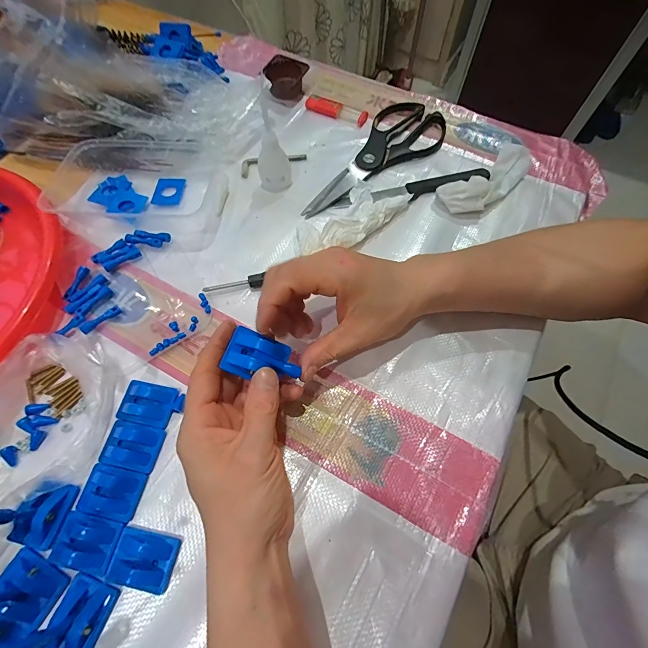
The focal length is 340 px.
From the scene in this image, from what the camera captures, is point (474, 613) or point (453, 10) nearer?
point (474, 613)

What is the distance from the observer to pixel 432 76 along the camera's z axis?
174.5 centimetres

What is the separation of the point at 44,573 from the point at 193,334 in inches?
7.82

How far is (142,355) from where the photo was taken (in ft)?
1.028

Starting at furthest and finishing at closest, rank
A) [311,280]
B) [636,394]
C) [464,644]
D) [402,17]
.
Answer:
[402,17], [636,394], [464,644], [311,280]

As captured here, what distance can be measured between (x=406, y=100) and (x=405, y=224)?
0.200 metres

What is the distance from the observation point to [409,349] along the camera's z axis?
31.3cm

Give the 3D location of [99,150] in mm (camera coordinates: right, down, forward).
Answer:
(-262, -202, 399)

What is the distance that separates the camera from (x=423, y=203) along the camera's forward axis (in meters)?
0.381

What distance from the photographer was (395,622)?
0.756ft

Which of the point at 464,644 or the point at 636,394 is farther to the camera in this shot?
the point at 636,394

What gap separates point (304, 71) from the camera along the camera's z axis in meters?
0.459

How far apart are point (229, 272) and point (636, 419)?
175.6 cm

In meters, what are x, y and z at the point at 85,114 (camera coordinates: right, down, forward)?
(-0.258, -0.227, 0.370)

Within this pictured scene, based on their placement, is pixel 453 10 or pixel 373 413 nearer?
pixel 373 413

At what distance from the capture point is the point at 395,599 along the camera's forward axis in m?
0.236

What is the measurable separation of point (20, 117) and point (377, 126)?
0.403 meters

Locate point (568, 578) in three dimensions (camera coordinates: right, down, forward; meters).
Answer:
(0.215, 0.223, 0.300)

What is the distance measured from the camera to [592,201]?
42.6 centimetres

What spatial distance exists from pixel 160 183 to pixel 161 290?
0.470 ft

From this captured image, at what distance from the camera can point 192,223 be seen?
1.239ft

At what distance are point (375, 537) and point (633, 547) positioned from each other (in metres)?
0.180

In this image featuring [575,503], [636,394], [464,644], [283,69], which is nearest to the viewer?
[464,644]
